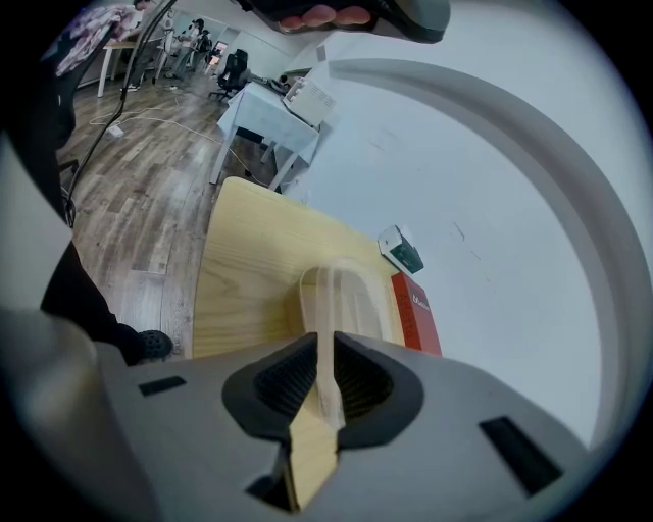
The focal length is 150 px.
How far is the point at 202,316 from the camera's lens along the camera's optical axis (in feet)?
0.352

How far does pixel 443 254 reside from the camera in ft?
1.534

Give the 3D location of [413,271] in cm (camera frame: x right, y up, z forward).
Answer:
(29.9, -4.6, 48.4)

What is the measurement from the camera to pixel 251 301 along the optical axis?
14.6 cm

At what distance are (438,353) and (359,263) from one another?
316mm

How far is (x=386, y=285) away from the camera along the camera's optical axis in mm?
360

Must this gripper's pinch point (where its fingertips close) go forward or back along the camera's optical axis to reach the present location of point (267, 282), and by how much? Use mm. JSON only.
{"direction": "forward", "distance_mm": 62}

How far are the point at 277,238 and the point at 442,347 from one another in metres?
0.615

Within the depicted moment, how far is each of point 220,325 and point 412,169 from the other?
793 millimetres

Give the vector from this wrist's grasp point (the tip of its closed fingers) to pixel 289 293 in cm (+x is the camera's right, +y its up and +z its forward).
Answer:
(-3.8, 1.1, 7.5)

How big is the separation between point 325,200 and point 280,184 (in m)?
0.832

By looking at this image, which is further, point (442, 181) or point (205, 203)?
point (205, 203)

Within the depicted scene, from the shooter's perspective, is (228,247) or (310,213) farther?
(310,213)

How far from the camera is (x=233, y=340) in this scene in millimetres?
115

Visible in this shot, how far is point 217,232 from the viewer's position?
154mm

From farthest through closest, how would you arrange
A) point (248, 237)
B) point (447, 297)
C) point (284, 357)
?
point (447, 297) > point (248, 237) > point (284, 357)

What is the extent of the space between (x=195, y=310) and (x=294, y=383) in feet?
0.341

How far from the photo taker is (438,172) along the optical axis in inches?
19.29

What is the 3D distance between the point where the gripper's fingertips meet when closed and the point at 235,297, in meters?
0.089

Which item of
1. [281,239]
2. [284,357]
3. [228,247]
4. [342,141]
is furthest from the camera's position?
[342,141]

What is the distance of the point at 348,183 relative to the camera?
2.720 ft

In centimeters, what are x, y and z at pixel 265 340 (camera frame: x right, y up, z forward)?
(-5.9, -8.0, 13.5)

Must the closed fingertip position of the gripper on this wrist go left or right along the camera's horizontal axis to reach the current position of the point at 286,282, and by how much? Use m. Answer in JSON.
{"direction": "left", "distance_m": 0.043}

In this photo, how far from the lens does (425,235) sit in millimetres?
518

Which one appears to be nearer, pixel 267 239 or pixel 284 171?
pixel 267 239

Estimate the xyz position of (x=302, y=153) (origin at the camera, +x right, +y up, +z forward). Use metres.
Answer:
(-0.186, 0.821, 1.059)

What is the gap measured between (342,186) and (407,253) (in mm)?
619
